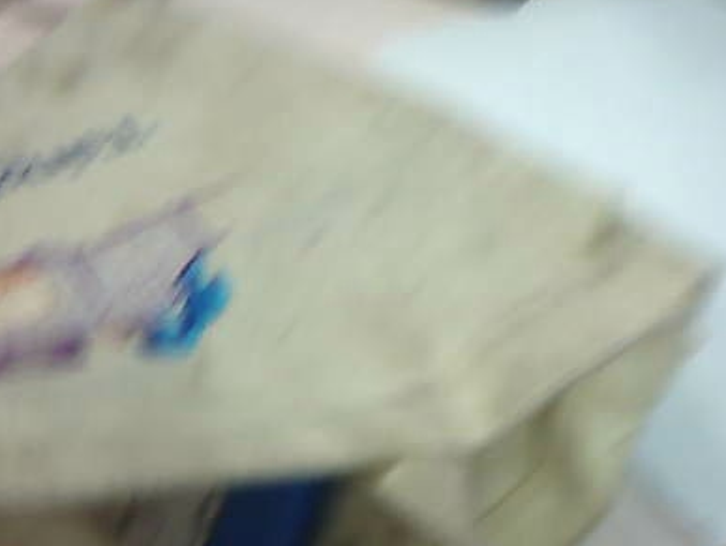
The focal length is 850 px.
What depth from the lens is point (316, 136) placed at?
37.4 cm

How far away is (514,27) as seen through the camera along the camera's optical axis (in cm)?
44.9

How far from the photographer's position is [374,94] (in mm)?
383

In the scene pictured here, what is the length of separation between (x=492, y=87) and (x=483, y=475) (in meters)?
0.226

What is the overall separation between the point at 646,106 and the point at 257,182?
0.182m

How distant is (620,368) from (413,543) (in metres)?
0.086

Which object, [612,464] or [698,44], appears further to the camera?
[698,44]

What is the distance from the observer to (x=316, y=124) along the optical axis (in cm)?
37.8

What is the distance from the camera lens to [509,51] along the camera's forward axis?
0.438 meters

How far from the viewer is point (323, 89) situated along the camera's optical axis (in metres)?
0.391

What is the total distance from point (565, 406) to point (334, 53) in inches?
10.45

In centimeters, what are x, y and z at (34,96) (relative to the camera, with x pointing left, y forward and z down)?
(15.3, 42.9, -8.2)

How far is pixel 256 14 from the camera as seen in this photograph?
19.71 inches

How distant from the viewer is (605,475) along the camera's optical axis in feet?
0.850

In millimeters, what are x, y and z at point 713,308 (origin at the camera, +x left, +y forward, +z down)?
(-134, 315, 13)

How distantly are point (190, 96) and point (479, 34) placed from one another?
15.1 centimetres

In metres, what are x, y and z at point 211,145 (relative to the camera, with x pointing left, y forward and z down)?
(0.065, 0.384, -0.055)

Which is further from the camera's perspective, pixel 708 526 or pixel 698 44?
pixel 698 44

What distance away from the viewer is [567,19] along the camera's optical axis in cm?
44.5

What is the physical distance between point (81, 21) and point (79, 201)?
0.116 meters
